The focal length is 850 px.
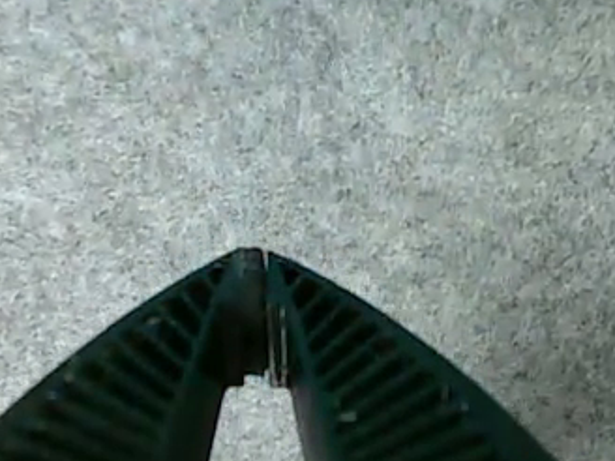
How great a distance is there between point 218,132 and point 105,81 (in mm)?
26

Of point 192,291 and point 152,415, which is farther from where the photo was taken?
point 192,291

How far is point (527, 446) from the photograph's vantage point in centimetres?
9.1

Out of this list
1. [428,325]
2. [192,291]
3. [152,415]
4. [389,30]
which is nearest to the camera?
[152,415]

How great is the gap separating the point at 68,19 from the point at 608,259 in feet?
0.43

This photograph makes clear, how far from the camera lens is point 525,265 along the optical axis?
0.20 meters

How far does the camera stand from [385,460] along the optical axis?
0.295ft

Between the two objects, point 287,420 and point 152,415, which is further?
point 287,420

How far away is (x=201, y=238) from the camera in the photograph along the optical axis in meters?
0.19

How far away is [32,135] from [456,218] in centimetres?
9.5

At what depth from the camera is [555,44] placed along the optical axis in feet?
0.58

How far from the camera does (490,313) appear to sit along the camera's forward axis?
7.95 inches

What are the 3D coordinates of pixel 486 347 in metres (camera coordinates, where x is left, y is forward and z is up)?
(-0.042, 0.206, -0.027)

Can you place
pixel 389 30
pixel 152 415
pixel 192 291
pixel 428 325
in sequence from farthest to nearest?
pixel 428 325
pixel 389 30
pixel 192 291
pixel 152 415

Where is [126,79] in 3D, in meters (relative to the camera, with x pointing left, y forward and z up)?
(0.038, 0.178, 0.032)

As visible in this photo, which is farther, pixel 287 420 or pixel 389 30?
pixel 287 420

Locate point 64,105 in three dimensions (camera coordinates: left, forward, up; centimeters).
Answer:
(5.2, 18.1, 2.7)

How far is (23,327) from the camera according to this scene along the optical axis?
0.20m

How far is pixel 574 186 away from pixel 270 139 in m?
0.07

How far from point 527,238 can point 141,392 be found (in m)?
0.12

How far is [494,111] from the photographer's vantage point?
0.18 metres

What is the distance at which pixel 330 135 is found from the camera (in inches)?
7.23

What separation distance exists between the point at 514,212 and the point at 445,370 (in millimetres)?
96
